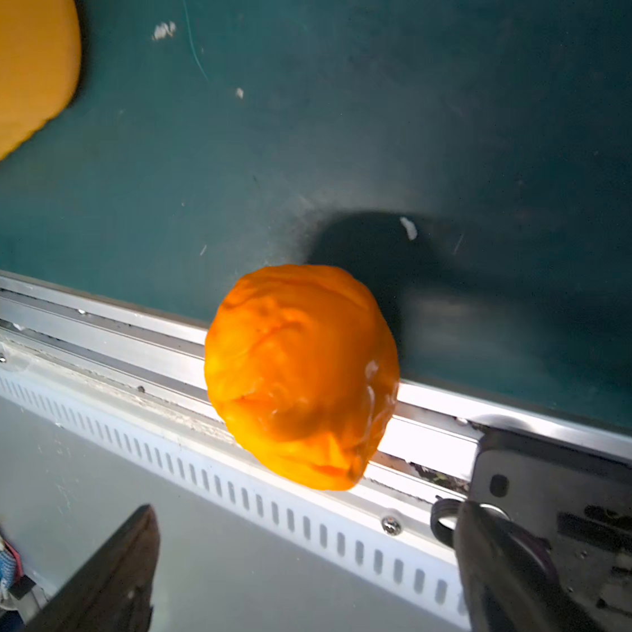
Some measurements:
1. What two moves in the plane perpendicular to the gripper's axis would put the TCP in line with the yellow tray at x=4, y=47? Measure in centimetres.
11.8 cm left; 10.9 cm up.
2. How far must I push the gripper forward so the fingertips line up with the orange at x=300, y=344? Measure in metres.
0.034 m.
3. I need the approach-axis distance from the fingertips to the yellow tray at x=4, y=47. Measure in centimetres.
11.3 cm.
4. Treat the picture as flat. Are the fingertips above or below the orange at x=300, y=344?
Below.
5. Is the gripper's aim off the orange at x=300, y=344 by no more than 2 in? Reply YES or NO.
YES.
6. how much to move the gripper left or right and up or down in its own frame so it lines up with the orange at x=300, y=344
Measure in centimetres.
0.1 cm left; 3.1 cm up.
